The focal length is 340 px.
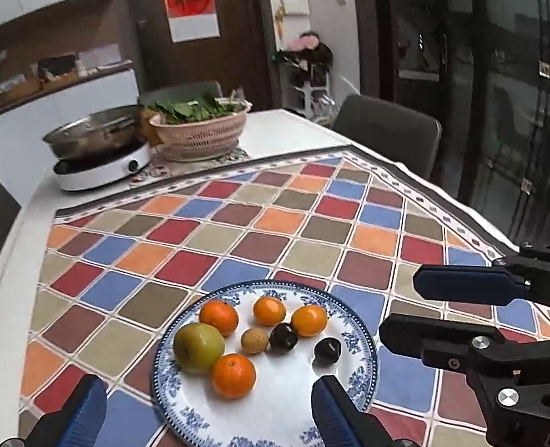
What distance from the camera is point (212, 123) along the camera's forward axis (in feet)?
2.33

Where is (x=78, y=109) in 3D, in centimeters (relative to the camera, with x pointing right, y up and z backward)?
(-101.0, 67.5, -156.5)

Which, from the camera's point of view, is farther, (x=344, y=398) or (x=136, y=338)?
(x=136, y=338)

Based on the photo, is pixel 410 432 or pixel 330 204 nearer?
pixel 410 432

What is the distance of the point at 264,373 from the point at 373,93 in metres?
1.95

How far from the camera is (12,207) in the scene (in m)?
0.76

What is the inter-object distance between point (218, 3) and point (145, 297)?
7.606 feet

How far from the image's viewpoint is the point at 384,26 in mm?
1695

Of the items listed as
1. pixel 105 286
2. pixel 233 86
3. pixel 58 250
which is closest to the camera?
pixel 105 286

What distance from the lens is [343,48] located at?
1.93m

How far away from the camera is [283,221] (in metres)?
0.54

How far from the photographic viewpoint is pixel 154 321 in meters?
0.36

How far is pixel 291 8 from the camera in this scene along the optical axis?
203.9 centimetres

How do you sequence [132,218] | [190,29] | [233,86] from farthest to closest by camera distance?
[233,86], [190,29], [132,218]

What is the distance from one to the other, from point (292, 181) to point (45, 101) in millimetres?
1573

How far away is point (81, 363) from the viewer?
0.994ft

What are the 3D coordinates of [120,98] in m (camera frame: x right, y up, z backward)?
(-0.794, 0.725, -1.652)

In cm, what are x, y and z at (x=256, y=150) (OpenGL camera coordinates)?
(-4.2, 18.4, -84.6)

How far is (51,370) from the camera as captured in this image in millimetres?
291

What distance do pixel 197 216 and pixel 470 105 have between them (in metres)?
1.41

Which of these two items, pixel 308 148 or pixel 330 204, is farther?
pixel 308 148

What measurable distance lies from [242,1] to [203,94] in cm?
170.0

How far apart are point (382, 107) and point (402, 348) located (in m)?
0.88
